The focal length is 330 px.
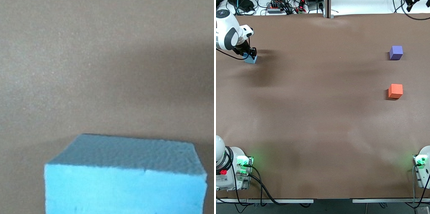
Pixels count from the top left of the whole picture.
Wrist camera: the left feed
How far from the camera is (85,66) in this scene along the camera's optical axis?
168 mm

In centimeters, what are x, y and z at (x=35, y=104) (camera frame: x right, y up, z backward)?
(-3.6, 0.1, -17.4)

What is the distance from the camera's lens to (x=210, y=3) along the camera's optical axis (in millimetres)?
155

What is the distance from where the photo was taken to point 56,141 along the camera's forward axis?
0.174 metres

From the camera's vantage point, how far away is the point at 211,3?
15.5cm

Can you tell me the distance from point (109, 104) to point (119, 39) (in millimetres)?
33

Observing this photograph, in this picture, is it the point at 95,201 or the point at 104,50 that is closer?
the point at 95,201

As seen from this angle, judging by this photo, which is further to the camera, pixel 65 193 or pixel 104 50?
pixel 104 50

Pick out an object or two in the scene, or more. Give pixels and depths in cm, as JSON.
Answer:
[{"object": "small sky-blue matte cube", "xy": [124, 197], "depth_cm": 10.7}]

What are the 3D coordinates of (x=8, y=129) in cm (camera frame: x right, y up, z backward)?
(-5.1, -1.2, -17.8)

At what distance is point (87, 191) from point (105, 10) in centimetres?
9.4

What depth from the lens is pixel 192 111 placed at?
16.1 centimetres

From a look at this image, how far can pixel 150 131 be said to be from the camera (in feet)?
0.543

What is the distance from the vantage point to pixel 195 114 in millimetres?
161

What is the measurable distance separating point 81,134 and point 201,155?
63 mm

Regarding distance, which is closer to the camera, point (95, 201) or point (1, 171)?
point (95, 201)

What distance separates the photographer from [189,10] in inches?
6.17
